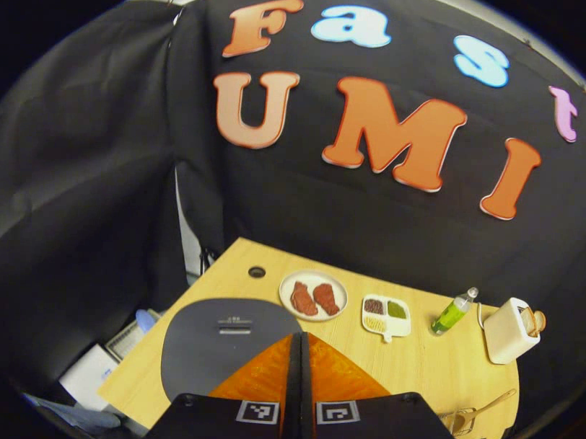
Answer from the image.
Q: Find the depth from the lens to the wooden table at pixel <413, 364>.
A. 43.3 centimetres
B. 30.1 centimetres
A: A
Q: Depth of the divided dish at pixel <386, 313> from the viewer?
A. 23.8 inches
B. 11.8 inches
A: A
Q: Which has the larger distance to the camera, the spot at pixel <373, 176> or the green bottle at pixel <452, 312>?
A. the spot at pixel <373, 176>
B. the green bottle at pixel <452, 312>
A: A
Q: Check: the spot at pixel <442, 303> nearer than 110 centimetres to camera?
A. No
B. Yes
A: B
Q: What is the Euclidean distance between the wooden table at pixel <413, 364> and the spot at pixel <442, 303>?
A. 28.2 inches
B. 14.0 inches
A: B
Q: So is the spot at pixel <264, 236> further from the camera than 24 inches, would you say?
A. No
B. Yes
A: B
